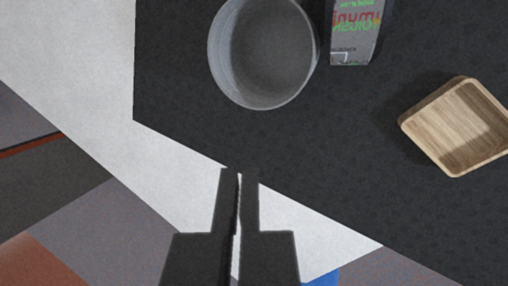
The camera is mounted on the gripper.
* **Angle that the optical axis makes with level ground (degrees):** 59°
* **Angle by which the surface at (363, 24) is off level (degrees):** 24°
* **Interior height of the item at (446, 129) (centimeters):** 1.3cm
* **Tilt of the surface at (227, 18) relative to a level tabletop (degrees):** 88°
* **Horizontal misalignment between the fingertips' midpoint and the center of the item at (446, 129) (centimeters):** 14.0cm
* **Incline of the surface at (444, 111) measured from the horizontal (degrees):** 0°
